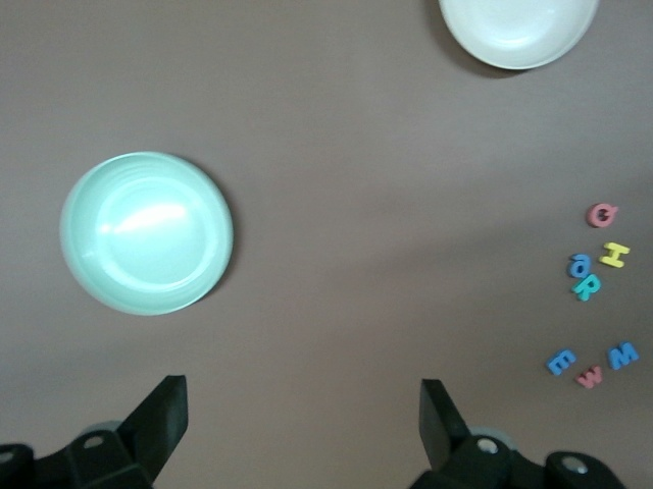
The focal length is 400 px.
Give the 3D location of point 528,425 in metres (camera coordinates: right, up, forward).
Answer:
(0.292, -0.261, 0.578)

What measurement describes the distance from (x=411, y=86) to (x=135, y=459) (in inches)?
19.80

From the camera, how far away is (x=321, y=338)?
21.25 inches

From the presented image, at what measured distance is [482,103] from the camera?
51.4 centimetres

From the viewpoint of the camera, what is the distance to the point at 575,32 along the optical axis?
492mm

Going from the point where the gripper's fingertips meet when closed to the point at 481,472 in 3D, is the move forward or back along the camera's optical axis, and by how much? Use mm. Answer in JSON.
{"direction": "back", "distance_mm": 70}

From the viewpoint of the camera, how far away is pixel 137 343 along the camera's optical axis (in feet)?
1.718

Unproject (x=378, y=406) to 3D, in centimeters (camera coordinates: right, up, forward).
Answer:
(6.8, -22.4, 55.8)

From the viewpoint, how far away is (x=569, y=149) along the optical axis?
0.530 m

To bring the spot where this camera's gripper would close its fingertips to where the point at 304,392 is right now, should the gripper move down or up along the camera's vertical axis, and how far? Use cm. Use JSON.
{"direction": "down", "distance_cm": 13.8}

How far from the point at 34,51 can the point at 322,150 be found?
1.195ft

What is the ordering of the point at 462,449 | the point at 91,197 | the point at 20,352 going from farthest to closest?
1. the point at 20,352
2. the point at 91,197
3. the point at 462,449

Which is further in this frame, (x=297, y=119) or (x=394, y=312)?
(x=394, y=312)

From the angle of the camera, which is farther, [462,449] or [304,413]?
[304,413]

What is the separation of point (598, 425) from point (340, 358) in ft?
1.331

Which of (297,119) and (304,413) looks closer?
(297,119)

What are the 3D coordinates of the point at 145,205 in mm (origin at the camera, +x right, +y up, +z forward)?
(-233, 55, 498)

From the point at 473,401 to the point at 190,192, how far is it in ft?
1.600

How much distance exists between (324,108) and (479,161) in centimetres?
21.5

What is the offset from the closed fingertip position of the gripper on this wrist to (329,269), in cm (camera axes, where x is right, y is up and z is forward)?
(0.9, 3.5, 36.4)

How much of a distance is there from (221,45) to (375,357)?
0.452 m

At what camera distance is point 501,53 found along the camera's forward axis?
0.496 m

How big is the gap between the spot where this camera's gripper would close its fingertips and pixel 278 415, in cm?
42.6

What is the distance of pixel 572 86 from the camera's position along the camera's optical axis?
20.45 inches

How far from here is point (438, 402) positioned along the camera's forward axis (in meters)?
0.130

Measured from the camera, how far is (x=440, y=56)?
0.503m

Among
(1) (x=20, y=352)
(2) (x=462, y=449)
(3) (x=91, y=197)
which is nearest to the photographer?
(2) (x=462, y=449)
